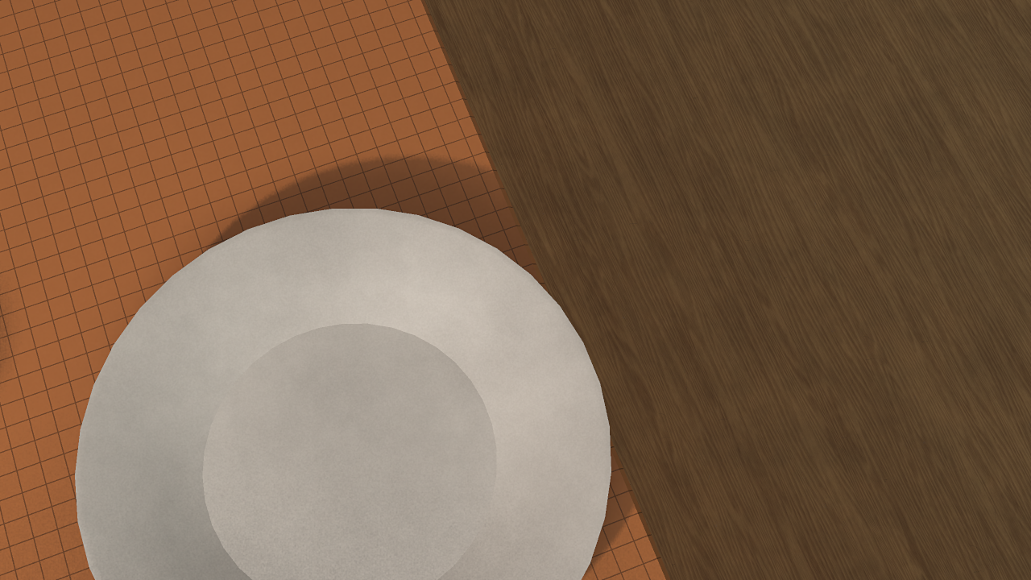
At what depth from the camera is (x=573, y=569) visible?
1.488 feet

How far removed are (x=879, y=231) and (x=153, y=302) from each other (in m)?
0.88

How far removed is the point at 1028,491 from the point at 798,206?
1.105ft

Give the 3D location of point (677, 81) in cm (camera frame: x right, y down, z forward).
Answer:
(16.5, -21.2, 126.6)

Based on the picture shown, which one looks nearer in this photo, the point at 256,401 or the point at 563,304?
the point at 256,401

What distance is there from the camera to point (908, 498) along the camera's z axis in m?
1.12

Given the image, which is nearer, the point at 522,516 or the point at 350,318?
the point at 522,516

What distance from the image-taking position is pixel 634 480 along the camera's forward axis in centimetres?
111.8

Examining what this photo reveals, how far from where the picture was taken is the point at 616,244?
3.938 feet

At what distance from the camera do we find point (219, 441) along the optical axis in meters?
0.49

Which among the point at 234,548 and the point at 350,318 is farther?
the point at 350,318

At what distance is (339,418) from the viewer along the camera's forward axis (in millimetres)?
490

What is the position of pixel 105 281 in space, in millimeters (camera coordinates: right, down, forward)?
(-169, -4, 513)

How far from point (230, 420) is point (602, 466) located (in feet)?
0.48

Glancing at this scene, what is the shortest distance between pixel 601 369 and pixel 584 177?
198 mm

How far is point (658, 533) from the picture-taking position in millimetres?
1102

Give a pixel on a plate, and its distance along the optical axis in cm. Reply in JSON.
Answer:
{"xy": [345, 415], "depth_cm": 49.1}

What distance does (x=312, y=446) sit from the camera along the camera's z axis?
0.49m
